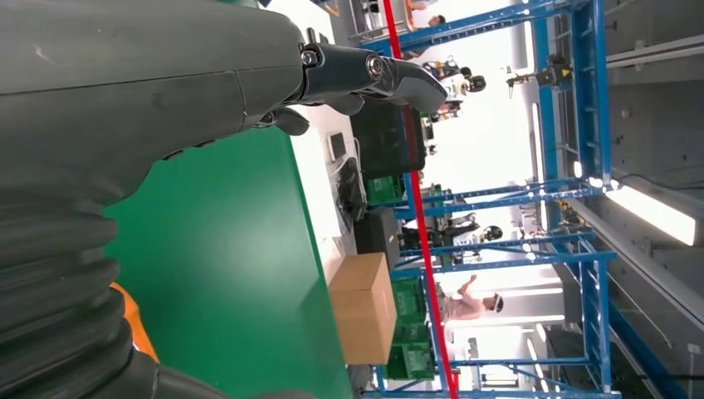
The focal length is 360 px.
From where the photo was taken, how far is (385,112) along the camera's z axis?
6.036 feet
